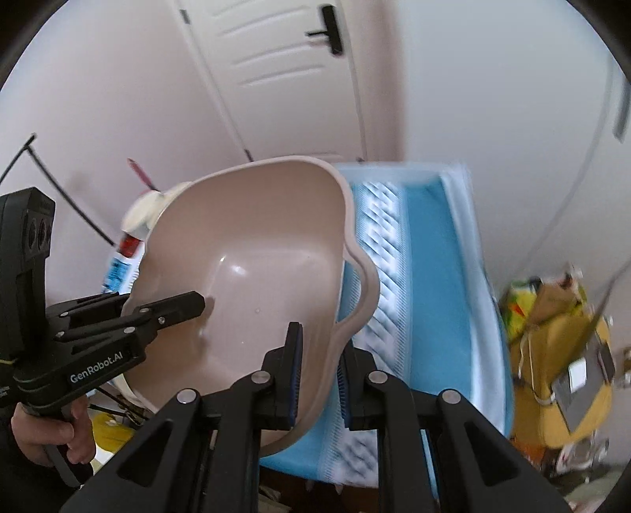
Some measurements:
- Please tell me the depth of the spot at pixel (385,173) as seen from the camera. Use centimetres. Tell me briefly.
- 33.4 centimeters or so.
- The spot at pixel (258,77) is less than 180 centimeters from camera, true?
- yes
- Which is at a greater distance from the camera, the spot at pixel (236,294) or the spot at pixel (179,176)? Tell me briefly.
- Probably the spot at pixel (179,176).
